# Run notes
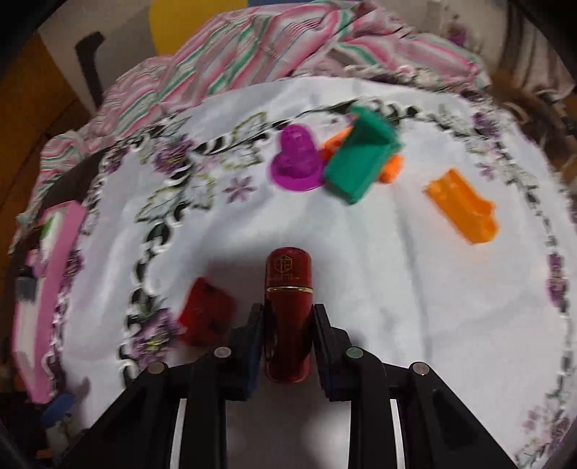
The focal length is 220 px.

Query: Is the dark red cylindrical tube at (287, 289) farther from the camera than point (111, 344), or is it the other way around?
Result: point (111, 344)
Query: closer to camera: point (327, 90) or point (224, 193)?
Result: point (224, 193)
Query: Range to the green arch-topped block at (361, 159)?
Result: 0.141 m
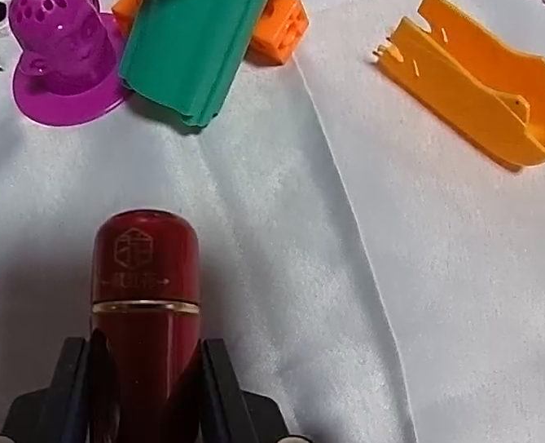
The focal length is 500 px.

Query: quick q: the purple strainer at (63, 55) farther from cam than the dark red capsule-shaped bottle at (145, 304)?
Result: yes
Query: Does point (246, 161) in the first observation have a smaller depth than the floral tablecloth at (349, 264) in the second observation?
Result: no
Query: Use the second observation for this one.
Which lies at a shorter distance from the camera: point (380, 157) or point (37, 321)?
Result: point (37, 321)
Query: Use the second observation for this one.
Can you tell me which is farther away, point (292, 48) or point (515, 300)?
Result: point (292, 48)
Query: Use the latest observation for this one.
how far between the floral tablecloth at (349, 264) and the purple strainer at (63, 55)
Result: 0.117 m
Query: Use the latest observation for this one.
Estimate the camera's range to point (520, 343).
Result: 0.137 m
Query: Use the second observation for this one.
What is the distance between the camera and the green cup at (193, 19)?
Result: 0.141 m
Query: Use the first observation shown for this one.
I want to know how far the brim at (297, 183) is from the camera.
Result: 0.181 m
